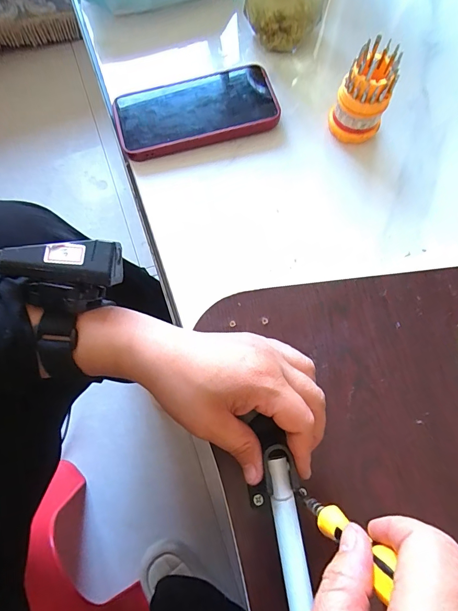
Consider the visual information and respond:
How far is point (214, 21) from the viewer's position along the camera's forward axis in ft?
1.68

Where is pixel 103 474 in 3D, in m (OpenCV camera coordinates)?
(-0.244, 0.330, 0.694)

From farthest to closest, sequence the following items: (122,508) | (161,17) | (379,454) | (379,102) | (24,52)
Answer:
(24,52) > (122,508) > (161,17) > (379,102) > (379,454)

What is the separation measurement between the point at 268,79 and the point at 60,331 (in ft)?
1.10

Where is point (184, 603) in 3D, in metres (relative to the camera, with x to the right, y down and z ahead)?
(-0.065, 0.437, 0.522)

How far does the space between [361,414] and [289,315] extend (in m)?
0.09

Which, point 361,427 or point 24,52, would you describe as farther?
point 24,52

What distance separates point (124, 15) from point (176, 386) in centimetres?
45.8

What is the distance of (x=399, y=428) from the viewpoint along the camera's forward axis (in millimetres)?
272

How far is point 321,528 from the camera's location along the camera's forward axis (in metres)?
0.21

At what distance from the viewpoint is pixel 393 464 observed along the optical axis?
26.4cm

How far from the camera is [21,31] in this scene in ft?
3.19

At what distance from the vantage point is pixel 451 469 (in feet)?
0.86

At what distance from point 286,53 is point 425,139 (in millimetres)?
182

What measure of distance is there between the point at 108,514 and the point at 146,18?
2.634 ft

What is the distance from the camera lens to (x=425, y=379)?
28.2 centimetres

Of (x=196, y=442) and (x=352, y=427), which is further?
(x=196, y=442)

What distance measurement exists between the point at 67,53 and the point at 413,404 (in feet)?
4.30

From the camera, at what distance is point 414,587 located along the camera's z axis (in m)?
0.13

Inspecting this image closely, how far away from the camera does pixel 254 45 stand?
1.354 feet

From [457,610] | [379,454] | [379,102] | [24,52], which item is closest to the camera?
[457,610]

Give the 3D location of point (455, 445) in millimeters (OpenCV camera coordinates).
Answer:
(170, 105, 268)

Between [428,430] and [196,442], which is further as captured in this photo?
[196,442]
